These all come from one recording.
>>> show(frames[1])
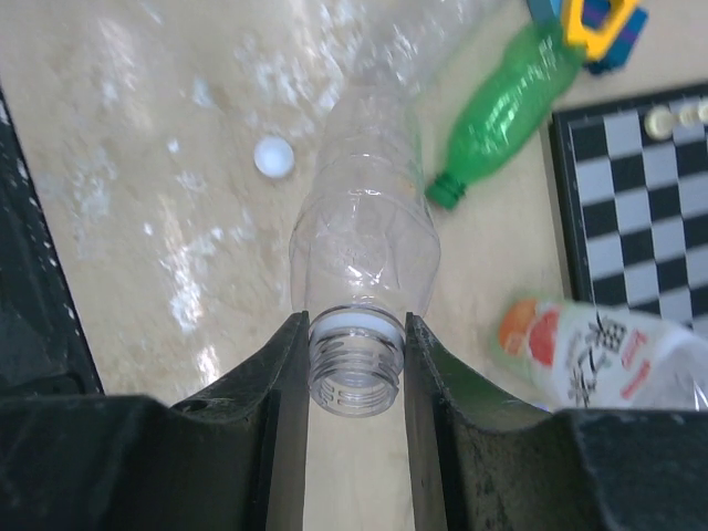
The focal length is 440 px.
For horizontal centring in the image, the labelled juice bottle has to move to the left.
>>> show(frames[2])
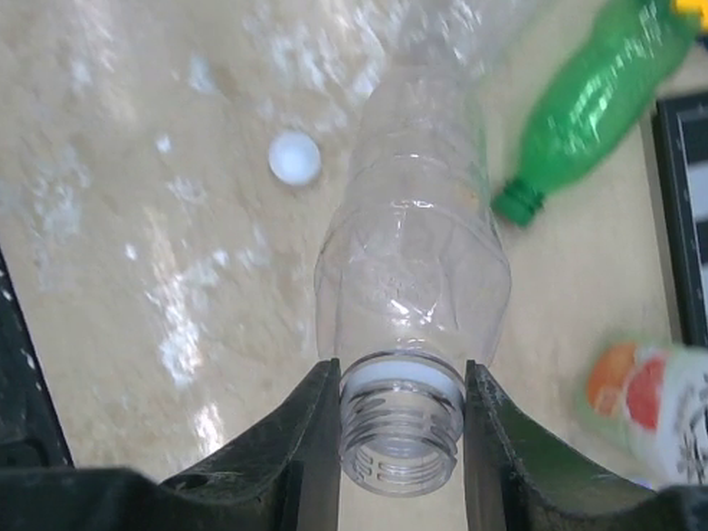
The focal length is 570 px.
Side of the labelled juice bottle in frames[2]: right.
